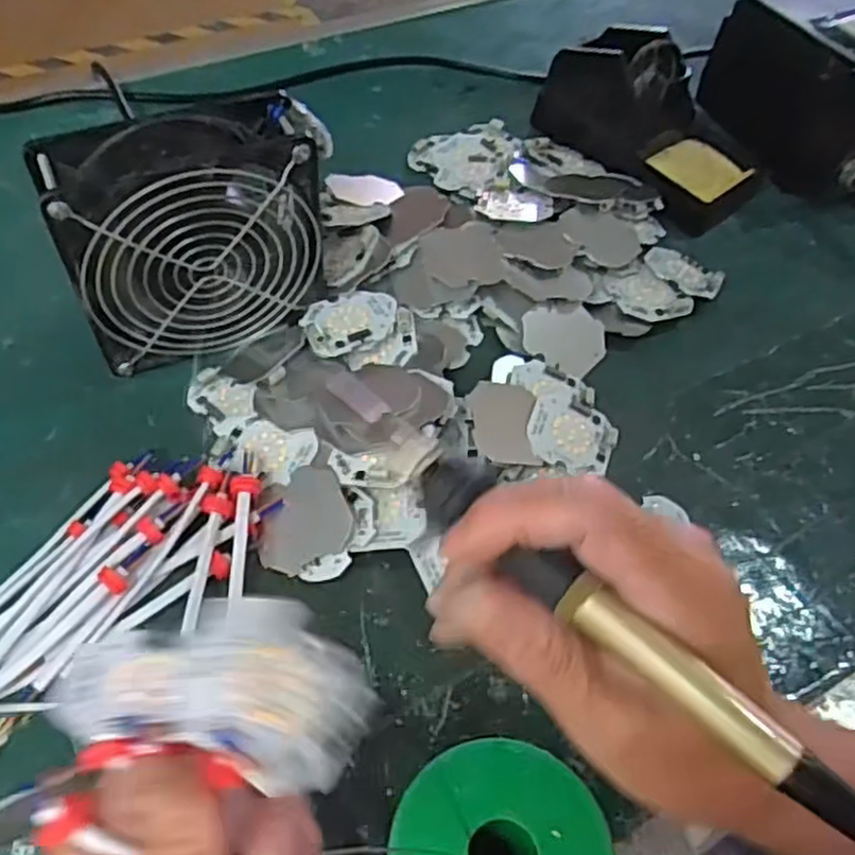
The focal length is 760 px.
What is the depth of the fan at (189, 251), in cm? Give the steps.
Endpoints: (46, 227), (318, 152)
Real size ~ 14.0 cm
Apparent size = sqrt((318 - 46)**2 + (227 - 152)**2) = 282 px
Depth = focal length * real size / apparent size = 760 * 14.0 / 282 = 37.7 cm
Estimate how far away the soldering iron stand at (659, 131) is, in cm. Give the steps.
Endpoints: (555, 54), (756, 192)
Real size ~ 16.3 cm
Apparent size = sqrt((756 - 555)**2 + (192 - 54)**2) = 244 px
Depth = focal length * real size / apparent size = 760 * 16.3 / 244 = 50.8 cm
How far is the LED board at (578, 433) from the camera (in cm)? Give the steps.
Endpoints: (529, 419), (613, 452)
Real size ~ 4.7 cm
Apparent size = sqrt((613 - 529)**2 + (452 - 419)**2) = 90 px
Depth = focal length * real size / apparent size = 760 * 4.7 / 90 = 39.7 cm
